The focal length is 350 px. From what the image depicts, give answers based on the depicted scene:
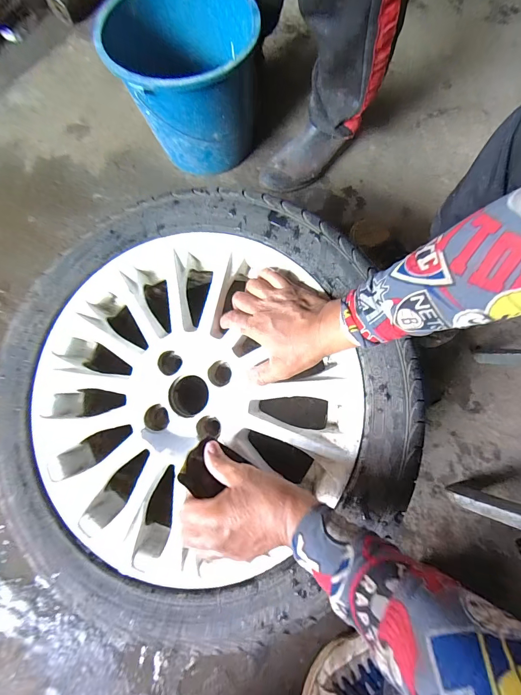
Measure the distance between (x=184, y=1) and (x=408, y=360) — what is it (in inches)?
32.70

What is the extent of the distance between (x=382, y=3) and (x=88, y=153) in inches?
30.04

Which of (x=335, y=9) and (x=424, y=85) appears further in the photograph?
(x=424, y=85)

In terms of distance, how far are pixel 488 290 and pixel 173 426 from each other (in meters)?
0.38

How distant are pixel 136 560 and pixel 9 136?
106.2 cm

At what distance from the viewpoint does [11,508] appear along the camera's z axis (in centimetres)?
48.0

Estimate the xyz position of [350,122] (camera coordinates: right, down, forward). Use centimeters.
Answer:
(17.2, -43.1, 61.5)

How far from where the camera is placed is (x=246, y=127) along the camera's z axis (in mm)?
717

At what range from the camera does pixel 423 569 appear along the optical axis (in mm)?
273

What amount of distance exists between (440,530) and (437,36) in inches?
50.24

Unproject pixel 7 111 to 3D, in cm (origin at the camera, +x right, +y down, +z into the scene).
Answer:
(-69.1, -65.1, 92.2)

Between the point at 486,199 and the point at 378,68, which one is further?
the point at 378,68

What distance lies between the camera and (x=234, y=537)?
0.35m

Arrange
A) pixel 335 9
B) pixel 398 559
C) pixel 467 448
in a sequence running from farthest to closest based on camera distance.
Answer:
1. pixel 467 448
2. pixel 335 9
3. pixel 398 559

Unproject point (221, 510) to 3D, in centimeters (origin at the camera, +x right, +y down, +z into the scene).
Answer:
(-3.6, 15.4, 35.2)

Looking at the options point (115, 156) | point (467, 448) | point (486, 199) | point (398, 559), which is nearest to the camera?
point (398, 559)

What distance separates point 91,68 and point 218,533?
124.8 cm

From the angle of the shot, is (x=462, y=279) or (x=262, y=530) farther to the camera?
(x=262, y=530)

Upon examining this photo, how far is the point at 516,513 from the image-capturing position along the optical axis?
20.41 inches

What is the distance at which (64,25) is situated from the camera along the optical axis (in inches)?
39.41

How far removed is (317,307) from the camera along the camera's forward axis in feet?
1.31

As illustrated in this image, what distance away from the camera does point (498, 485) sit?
0.62 m

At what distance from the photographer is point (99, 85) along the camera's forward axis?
932 mm
